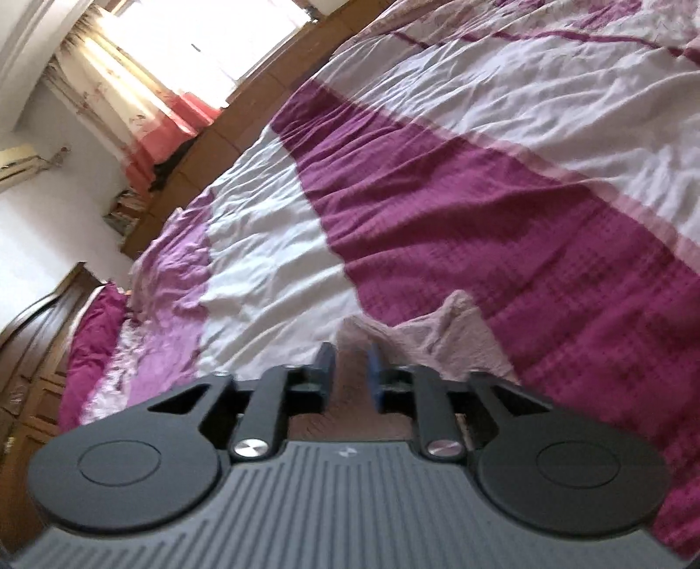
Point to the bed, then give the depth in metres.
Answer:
(502, 210), 0.203 metres

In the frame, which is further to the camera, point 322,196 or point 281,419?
point 322,196

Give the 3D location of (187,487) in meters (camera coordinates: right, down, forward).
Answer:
(-0.027, 0.036, 0.041)

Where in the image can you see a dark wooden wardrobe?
[31,350]

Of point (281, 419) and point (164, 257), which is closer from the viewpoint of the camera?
point (281, 419)

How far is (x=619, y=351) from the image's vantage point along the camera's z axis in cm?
11.1

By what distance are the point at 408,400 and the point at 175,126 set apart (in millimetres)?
2538

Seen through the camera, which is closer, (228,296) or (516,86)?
(516,86)

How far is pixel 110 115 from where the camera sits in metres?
1.761

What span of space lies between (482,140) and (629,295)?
20.1 centimetres

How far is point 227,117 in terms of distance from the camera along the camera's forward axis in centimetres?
189.7

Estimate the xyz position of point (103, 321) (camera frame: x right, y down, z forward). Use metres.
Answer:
(-0.969, 0.192, 1.011)

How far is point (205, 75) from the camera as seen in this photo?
6.800 ft

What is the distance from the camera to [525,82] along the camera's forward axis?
0.861ft

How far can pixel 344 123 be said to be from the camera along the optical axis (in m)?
0.604

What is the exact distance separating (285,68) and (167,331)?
1876 millimetres

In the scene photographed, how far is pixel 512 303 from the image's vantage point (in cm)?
17.2

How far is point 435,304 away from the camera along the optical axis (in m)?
0.212

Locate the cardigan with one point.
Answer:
(455,339)

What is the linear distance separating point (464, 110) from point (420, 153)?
7.4 cm
